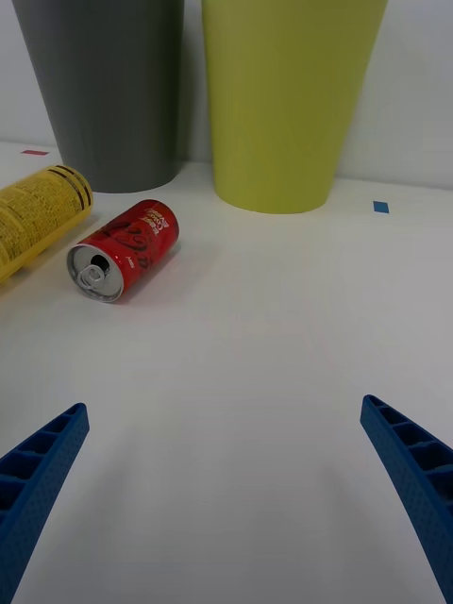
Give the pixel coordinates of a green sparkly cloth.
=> no green sparkly cloth visible
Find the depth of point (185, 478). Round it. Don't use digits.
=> nineteen centimetres
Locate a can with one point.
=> (124, 247)
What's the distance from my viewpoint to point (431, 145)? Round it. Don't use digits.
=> fifty-three centimetres
